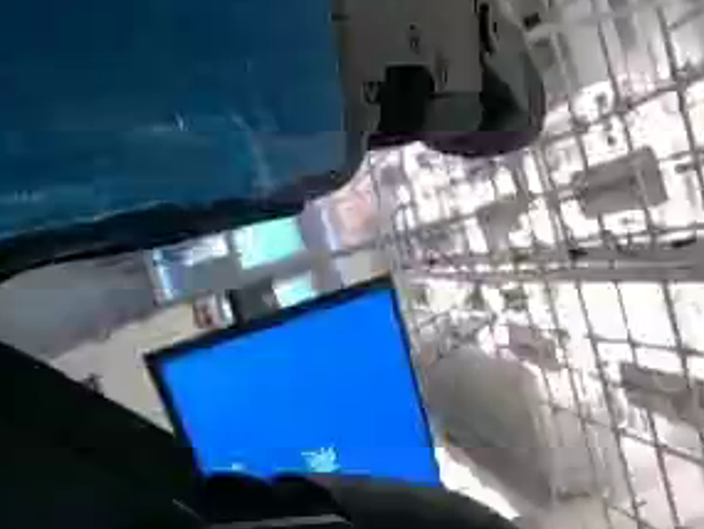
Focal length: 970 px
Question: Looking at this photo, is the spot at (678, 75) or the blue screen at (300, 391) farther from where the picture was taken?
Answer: the spot at (678, 75)

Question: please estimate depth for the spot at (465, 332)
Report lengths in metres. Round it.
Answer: 6.18 m

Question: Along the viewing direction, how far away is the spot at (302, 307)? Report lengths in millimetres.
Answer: 1311 mm

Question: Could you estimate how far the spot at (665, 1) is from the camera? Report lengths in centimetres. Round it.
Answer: 408 cm

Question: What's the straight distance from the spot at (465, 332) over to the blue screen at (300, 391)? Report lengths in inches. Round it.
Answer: 194 in

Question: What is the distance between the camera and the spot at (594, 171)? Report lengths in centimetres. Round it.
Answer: 492 cm

